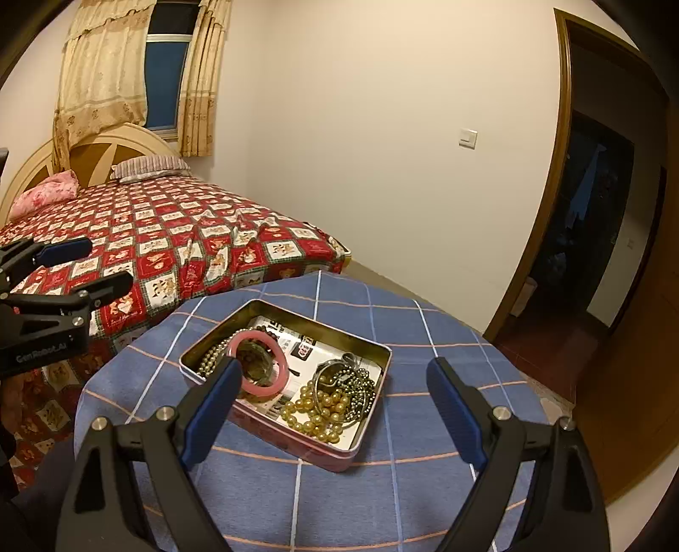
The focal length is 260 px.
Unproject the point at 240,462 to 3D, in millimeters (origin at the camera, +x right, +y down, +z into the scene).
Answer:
(-87, 163, 195)

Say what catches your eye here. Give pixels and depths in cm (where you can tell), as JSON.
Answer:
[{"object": "pink bangle", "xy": [282, 378]}, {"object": "blue cloth", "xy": [425, 488], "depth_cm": 18.7}, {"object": "open tin", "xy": [311, 447], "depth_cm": 19.0}, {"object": "bed", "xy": [170, 238], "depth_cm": 56.2}]

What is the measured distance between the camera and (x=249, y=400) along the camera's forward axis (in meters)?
0.258

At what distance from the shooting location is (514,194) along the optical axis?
949 mm

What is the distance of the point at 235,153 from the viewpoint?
7.096 feet

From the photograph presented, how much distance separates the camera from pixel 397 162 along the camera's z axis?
1326 millimetres

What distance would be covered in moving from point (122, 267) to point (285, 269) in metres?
0.377

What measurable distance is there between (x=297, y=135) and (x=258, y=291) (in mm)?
1799

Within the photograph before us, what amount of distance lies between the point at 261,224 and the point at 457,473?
2.286 feet

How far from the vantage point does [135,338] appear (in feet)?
1.193

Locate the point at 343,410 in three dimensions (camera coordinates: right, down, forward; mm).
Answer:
(11, 124, 247)

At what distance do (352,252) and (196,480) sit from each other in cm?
167.8

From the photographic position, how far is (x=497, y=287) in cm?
115.7

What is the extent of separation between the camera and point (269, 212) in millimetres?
907

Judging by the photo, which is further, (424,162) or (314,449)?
(424,162)

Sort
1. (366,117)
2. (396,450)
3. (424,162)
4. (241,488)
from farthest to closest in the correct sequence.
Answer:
(366,117) > (424,162) > (396,450) > (241,488)

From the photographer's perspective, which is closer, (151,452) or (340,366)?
(151,452)

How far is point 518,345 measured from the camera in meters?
1.422
